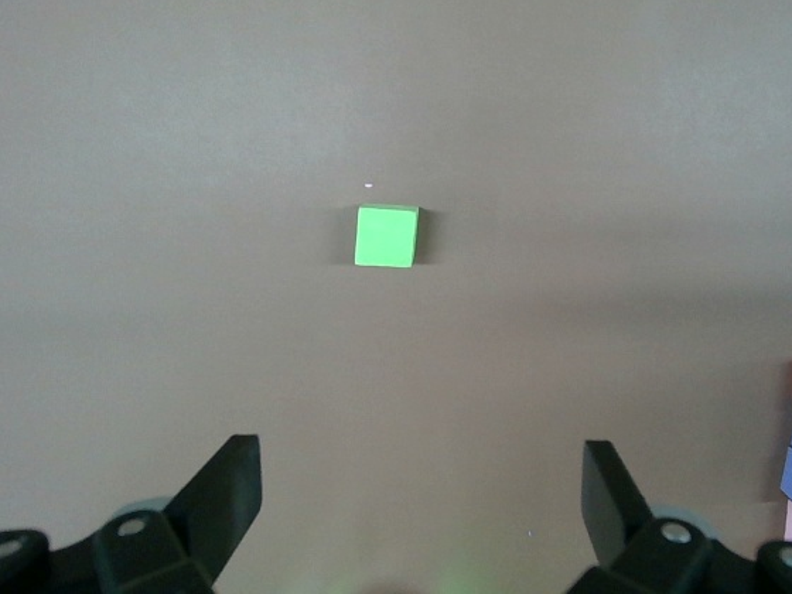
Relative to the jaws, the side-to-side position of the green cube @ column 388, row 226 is 6.2 cm left.
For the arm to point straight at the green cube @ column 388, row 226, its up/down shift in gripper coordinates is 6.1 cm up.
